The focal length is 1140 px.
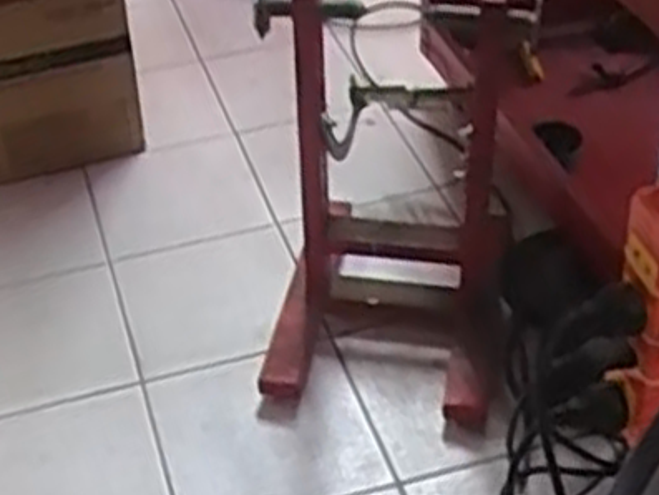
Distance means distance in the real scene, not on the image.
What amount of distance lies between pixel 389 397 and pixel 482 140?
277 mm

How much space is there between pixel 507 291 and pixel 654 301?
0.50 meters

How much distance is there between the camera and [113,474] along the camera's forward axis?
111.9cm

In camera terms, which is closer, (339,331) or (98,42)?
(339,331)

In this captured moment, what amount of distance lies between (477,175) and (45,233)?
1.898 feet

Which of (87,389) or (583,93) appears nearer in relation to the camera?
(87,389)

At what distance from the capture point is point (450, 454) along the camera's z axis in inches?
43.27

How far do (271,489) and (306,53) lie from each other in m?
0.41

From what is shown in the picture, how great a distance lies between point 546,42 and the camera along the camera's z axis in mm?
1536

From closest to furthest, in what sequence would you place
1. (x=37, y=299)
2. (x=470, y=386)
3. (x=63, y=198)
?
(x=470, y=386)
(x=37, y=299)
(x=63, y=198)

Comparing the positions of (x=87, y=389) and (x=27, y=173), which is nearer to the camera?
(x=87, y=389)

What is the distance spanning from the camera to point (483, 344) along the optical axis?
3.871 ft

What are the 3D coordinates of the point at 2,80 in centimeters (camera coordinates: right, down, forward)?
(-41.6, -21.2, 142.8)

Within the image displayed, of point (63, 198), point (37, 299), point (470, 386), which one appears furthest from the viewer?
point (63, 198)

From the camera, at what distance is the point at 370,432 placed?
1123mm

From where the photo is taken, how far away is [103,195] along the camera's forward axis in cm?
144.8

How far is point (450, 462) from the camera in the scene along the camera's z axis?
1.09m

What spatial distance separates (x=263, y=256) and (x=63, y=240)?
255mm

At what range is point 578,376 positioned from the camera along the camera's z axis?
844 mm

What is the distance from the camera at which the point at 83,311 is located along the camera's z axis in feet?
4.13

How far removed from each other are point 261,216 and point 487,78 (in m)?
0.43

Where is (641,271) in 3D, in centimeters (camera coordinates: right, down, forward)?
(20.7, 1.6, 77.8)

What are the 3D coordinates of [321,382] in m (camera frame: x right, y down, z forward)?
(-0.009, 0.140, 1.189)
